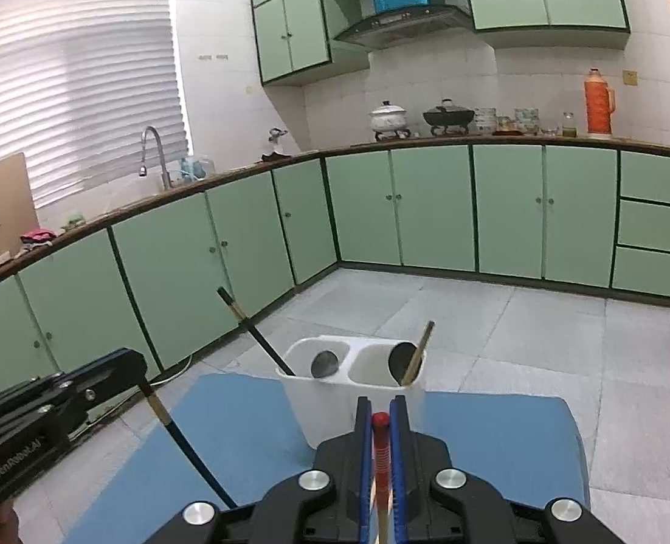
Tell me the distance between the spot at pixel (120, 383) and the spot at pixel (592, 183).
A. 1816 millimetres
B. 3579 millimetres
A
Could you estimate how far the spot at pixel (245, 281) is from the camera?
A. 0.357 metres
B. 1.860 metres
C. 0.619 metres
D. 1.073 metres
B
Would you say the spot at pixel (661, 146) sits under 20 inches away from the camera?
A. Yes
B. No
B
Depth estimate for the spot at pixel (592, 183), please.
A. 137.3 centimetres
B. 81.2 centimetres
A
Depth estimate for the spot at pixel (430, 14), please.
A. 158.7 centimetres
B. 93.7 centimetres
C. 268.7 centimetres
A
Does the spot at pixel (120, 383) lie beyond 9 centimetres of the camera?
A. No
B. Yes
B
